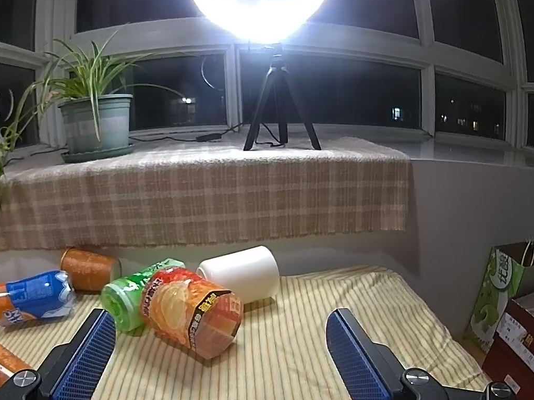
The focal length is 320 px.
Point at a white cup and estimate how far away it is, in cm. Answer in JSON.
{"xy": [241, 276], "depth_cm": 40.2}
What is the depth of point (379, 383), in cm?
7.1
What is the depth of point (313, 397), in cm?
26.8
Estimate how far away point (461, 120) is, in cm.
117.0
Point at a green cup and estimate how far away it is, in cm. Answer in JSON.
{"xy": [129, 300], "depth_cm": 35.7}
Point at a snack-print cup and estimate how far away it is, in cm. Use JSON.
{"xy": [196, 315], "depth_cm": 30.6}
